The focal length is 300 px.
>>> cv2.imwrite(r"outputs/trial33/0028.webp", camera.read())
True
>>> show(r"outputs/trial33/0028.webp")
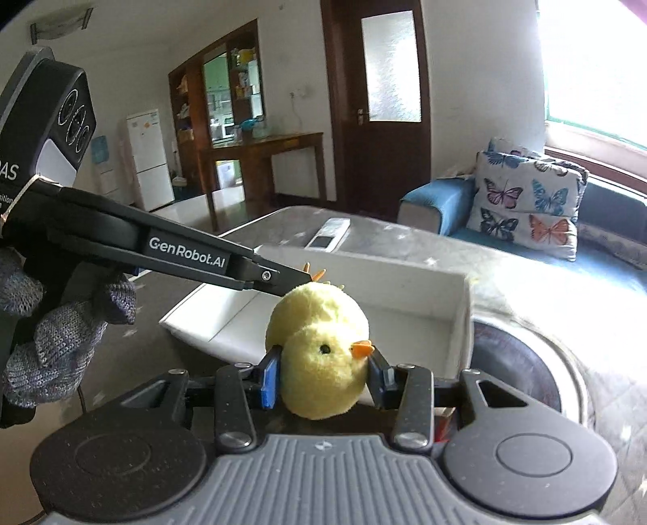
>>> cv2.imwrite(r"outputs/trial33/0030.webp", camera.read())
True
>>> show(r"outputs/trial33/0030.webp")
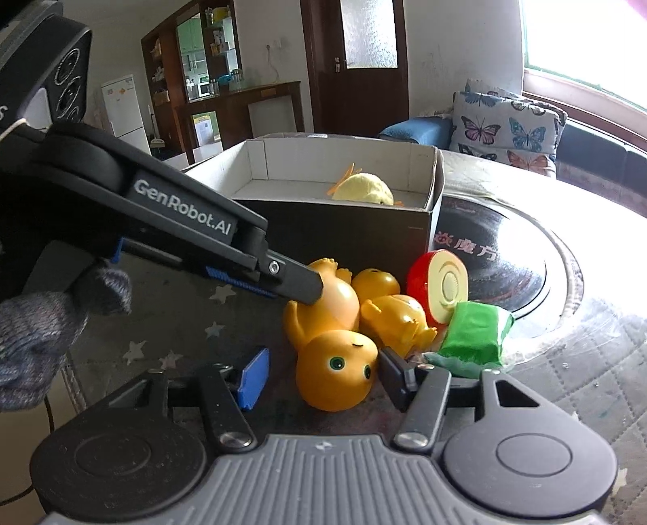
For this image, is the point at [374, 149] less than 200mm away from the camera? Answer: Nope.
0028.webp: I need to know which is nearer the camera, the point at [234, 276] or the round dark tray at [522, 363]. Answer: The point at [234, 276].
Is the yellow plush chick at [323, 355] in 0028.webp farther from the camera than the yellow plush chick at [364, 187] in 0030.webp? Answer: Nope.
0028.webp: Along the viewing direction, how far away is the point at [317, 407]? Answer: Approximately 111mm.
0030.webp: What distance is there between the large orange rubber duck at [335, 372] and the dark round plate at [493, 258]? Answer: Approximately 230mm.
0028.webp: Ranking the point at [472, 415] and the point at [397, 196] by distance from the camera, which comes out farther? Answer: The point at [397, 196].
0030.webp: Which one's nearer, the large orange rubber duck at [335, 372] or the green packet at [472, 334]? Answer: The large orange rubber duck.
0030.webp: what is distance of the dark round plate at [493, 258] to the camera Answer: Approximately 271mm.
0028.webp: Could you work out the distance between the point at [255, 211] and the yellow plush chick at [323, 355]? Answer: Approximately 3136mm.
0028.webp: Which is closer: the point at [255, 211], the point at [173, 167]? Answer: The point at [255, 211].
